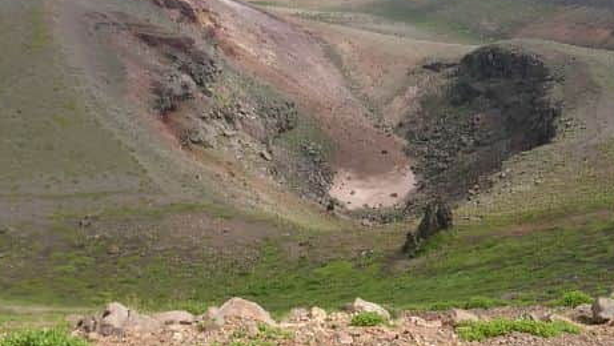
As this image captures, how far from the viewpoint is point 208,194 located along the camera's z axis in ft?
174

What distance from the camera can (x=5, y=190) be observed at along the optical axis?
49991 millimetres

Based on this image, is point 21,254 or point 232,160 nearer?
point 21,254

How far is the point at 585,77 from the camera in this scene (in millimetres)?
78884

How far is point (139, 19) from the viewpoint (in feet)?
260

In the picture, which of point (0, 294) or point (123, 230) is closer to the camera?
point (0, 294)

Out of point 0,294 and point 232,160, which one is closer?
point 0,294

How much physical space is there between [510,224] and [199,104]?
3759cm

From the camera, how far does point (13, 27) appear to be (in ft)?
229

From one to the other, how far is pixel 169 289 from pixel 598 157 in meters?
36.2

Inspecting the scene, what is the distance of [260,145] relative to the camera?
73.9 metres

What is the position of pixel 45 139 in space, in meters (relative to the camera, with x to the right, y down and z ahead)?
(-19.34, -2.51, 56.10)

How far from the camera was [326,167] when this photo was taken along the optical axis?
7807 cm

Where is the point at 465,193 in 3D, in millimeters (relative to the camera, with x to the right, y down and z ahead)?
(13057, 1700, 63927)

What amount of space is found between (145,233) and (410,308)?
23651 millimetres

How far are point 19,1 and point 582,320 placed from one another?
70.9 m

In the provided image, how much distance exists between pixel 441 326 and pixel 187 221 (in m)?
33.6

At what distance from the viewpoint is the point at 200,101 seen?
238 ft

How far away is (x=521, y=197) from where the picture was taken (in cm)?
5203

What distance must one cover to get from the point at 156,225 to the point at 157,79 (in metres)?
28.3

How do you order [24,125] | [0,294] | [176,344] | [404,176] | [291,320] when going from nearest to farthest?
[176,344], [291,320], [0,294], [24,125], [404,176]

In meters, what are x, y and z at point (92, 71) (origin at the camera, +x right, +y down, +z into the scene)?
(-18.86, -8.96, 66.72)

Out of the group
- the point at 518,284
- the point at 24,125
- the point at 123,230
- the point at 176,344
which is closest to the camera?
the point at 176,344
